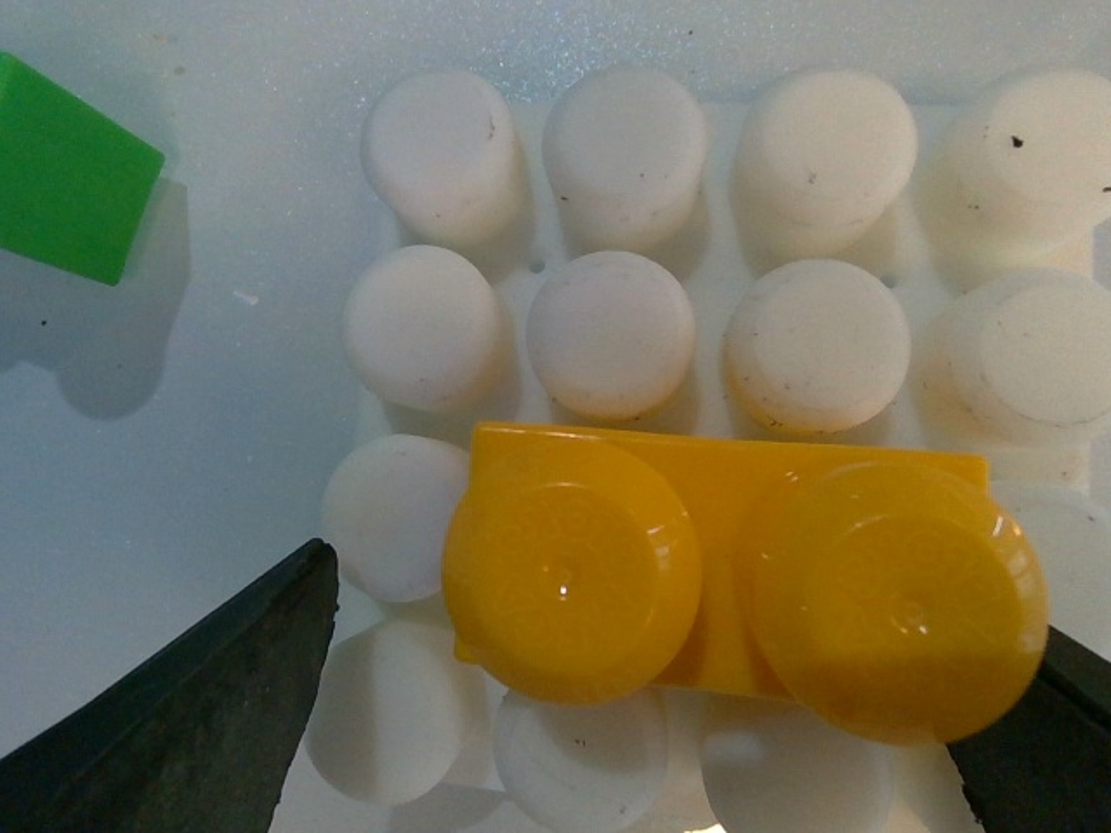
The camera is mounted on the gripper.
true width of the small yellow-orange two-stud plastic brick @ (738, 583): 2.9 cm
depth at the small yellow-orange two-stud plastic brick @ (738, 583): 7.8 cm
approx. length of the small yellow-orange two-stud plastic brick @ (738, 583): 5.8 cm
